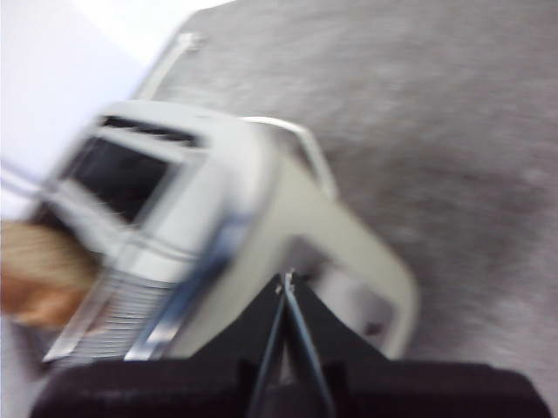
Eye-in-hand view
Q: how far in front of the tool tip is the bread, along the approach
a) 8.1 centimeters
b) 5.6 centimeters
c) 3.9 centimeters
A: b
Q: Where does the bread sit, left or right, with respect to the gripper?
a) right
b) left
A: b
